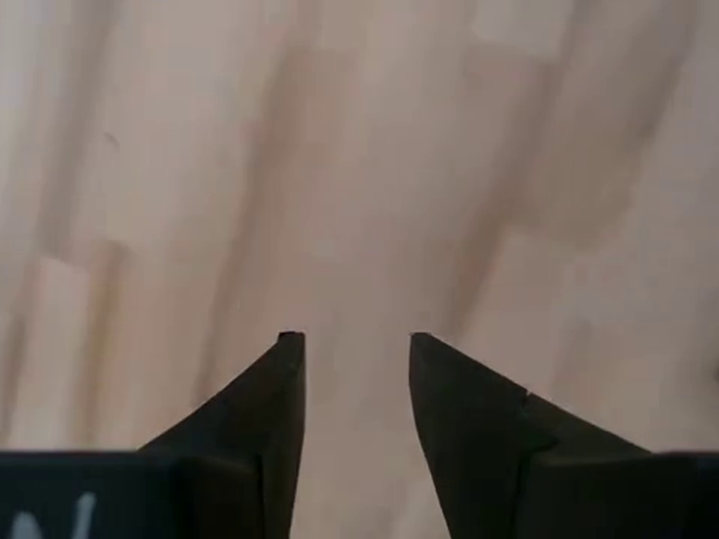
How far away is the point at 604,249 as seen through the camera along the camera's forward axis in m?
0.240

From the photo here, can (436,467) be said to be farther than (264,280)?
No

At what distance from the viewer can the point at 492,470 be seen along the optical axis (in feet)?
0.228

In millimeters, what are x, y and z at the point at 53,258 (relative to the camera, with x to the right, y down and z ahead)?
(-206, -8, 306)

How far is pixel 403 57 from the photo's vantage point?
0.247m

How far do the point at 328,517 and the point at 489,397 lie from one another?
0.251m

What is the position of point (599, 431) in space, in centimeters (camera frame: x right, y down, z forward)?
(3.2, 2.2, 6.7)

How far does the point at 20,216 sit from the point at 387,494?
0.298 meters

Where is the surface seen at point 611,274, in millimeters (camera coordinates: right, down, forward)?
(119, 3, 241)

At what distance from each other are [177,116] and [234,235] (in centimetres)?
7.8

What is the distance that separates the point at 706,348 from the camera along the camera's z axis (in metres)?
0.237

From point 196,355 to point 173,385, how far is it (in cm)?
2.8

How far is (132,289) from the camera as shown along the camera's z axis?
0.296 metres

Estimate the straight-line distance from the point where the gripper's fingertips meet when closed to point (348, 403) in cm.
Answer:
17.5

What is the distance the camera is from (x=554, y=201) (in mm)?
242

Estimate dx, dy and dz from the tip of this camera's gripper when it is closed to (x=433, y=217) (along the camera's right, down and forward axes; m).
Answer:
(0.037, -0.047, 0.144)

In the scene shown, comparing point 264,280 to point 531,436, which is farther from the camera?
point 264,280

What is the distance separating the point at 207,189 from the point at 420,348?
21.0 centimetres

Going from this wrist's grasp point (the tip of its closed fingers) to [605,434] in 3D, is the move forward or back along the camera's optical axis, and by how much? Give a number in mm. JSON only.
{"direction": "back", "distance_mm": 42}

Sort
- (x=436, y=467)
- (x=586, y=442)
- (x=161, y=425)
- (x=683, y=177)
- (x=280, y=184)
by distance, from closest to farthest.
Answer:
(x=586, y=442) < (x=436, y=467) < (x=683, y=177) < (x=280, y=184) < (x=161, y=425)

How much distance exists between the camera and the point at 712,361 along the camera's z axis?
237 mm

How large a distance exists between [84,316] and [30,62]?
0.168 metres

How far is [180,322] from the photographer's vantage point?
292 mm

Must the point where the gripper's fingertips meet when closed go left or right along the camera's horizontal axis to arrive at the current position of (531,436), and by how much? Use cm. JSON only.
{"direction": "right", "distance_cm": 2.2}

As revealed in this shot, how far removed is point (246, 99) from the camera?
266 millimetres

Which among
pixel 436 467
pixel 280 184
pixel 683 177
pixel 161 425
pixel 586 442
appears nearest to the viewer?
pixel 586 442

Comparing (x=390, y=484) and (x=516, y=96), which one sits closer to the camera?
(x=516, y=96)
